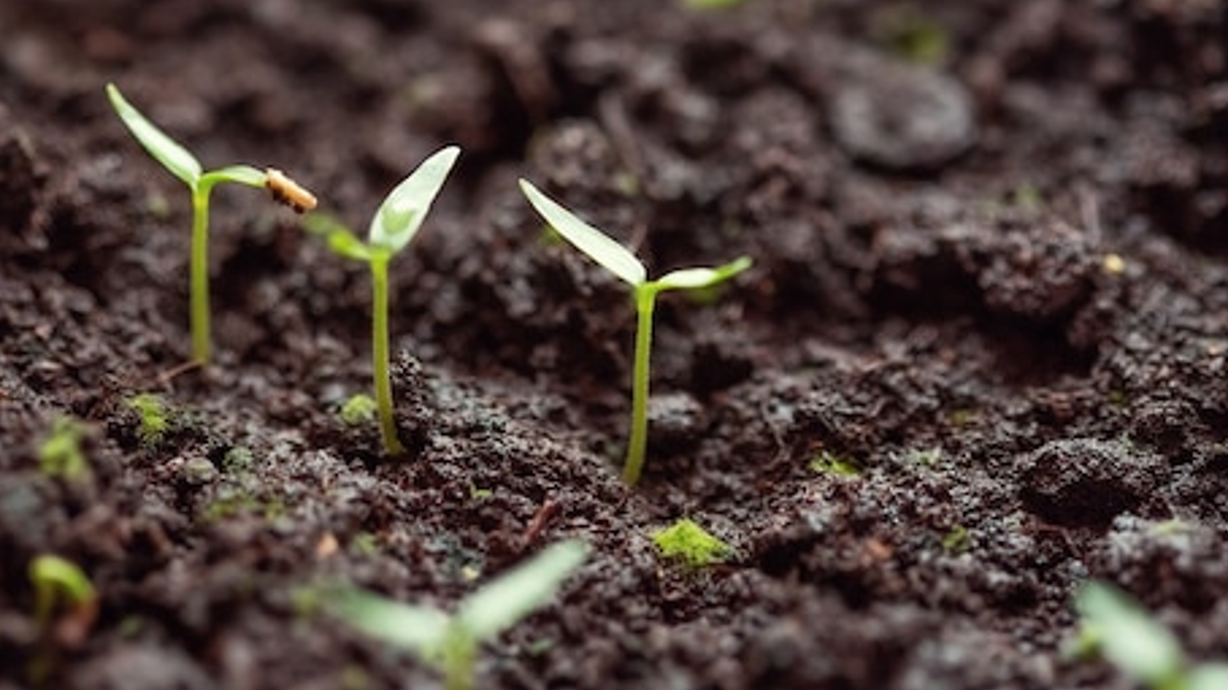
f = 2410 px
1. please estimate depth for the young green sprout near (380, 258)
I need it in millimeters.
From where the picture was taken, the young green sprout near (380, 258) is about 236 mm away.
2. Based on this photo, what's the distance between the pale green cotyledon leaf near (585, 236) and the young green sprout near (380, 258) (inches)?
The young green sprout near (380, 258) lies at a distance from the pale green cotyledon leaf near (585, 236) of about 0.8 in.
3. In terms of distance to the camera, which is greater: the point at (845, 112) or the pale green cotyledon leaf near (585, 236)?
Of the point at (845, 112) and the pale green cotyledon leaf near (585, 236), the one sitting further away is the point at (845, 112).
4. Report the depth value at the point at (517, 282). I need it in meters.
From where the picture was taken, the point at (517, 282) is about 0.274 m away.
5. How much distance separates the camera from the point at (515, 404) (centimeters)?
Measured from the camera, the point at (515, 404) is 26.5 cm away.
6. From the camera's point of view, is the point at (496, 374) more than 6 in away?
Yes
